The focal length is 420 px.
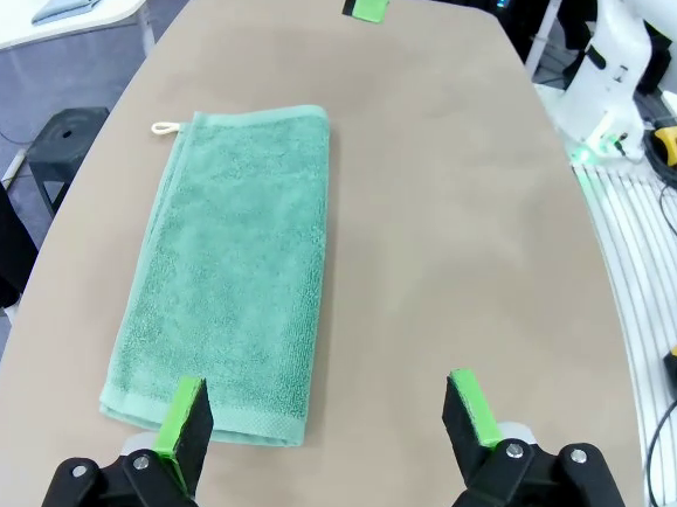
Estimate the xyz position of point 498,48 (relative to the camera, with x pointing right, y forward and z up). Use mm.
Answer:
(275, 633, 352)

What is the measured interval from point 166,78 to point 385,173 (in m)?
0.34

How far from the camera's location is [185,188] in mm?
413

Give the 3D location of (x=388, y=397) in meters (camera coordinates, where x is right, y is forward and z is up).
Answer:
(0.039, 0.314, -0.111)

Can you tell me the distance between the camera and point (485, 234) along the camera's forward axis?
0.41m

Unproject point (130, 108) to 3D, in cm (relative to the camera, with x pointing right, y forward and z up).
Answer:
(-27.4, 49.4, 19.6)

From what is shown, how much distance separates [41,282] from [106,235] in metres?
0.08

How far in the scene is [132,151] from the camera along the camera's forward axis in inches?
17.65

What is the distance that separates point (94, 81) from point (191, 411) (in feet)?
8.22

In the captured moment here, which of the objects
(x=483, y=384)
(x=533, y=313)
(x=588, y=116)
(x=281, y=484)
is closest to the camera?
(x=281, y=484)

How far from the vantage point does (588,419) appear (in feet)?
1.01

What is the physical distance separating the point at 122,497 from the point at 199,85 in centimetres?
54.3

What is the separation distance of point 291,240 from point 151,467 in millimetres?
303

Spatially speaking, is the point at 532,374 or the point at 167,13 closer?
the point at 532,374

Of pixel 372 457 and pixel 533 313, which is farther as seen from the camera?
pixel 533 313

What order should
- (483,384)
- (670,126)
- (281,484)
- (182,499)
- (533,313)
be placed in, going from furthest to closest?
(670,126) > (533,313) > (483,384) > (281,484) > (182,499)

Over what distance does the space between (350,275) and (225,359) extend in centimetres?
13.0

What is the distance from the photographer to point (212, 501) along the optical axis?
260 mm

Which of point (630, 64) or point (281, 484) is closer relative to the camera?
point (281, 484)

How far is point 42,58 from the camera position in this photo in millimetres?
2148

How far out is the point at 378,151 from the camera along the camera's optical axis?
1.516 feet

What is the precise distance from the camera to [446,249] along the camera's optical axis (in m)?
0.39

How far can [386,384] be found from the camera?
319 mm
